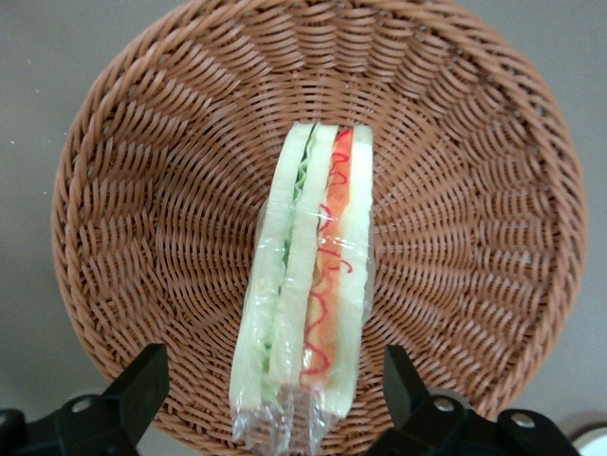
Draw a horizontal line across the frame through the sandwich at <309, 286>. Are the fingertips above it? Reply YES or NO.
NO
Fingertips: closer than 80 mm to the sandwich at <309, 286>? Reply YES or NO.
YES
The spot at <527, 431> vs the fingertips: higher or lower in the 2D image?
lower
